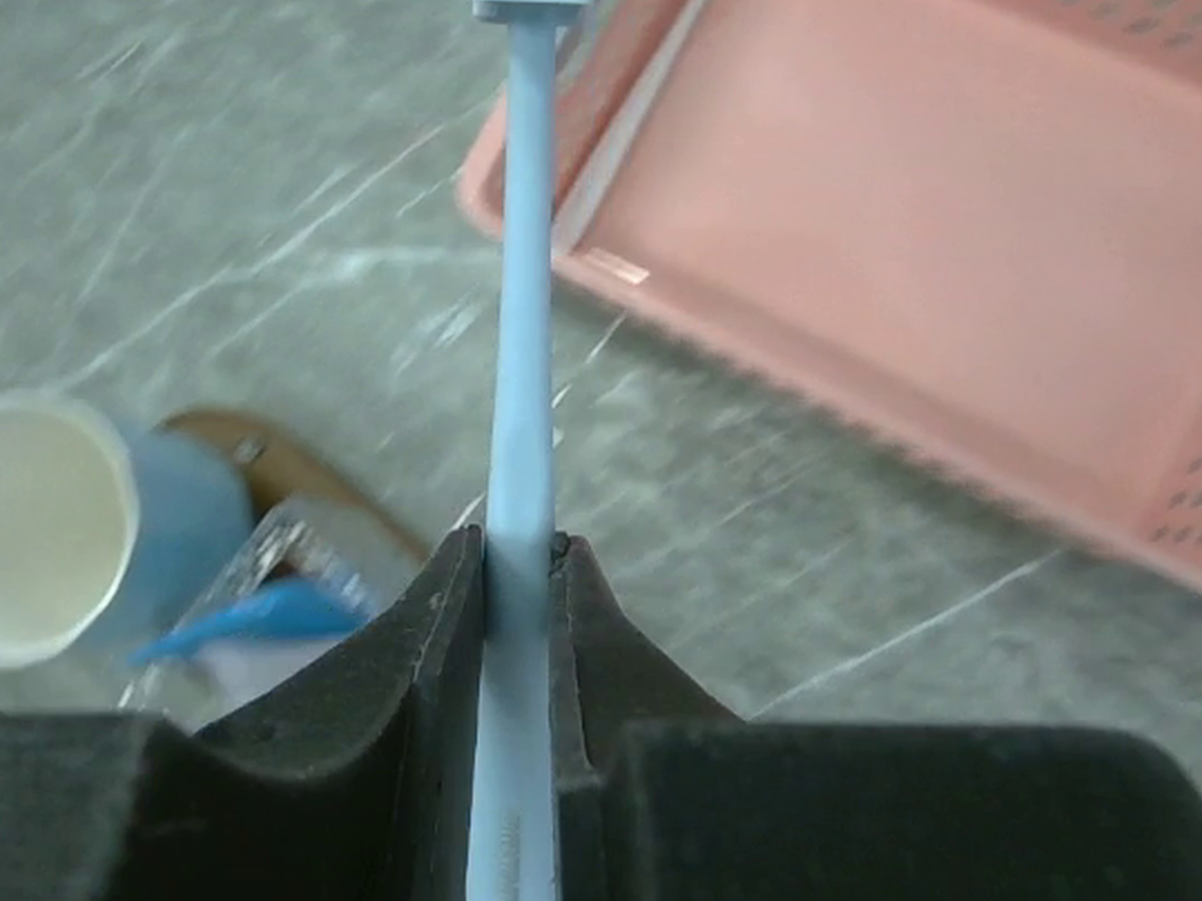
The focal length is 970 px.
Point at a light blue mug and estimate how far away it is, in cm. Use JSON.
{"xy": [74, 518], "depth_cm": 35.5}
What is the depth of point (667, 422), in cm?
40.9
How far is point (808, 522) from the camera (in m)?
0.40
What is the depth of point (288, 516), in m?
0.32
